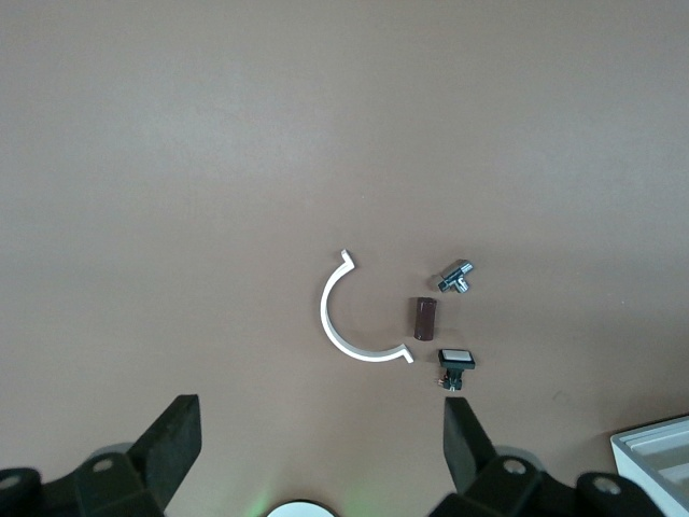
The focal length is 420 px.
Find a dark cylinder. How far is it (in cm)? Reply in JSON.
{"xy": [424, 325], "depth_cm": 62.4}
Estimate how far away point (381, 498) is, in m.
0.709
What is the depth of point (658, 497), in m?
0.564
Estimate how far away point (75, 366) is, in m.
0.683
